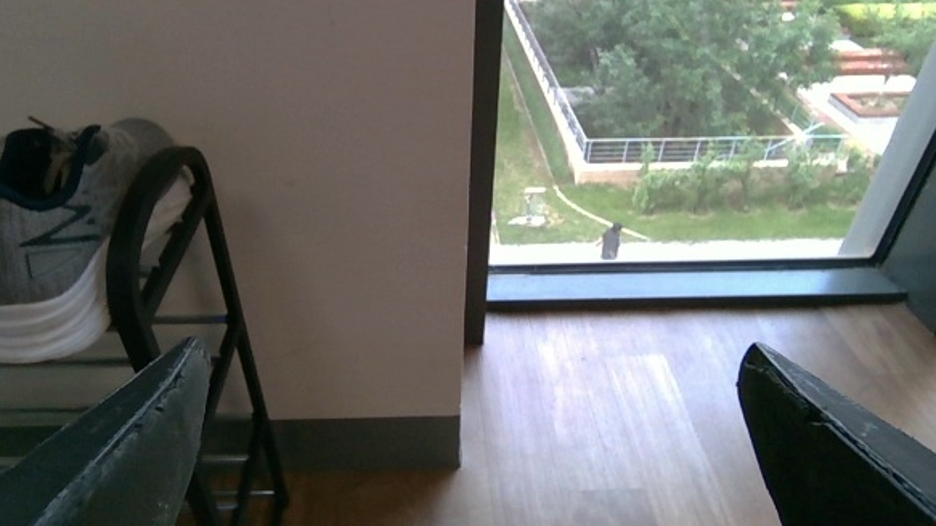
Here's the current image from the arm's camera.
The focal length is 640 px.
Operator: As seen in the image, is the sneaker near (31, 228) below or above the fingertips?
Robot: Above
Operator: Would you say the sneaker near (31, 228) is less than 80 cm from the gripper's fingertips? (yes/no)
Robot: Yes
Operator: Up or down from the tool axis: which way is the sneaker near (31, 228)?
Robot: Down
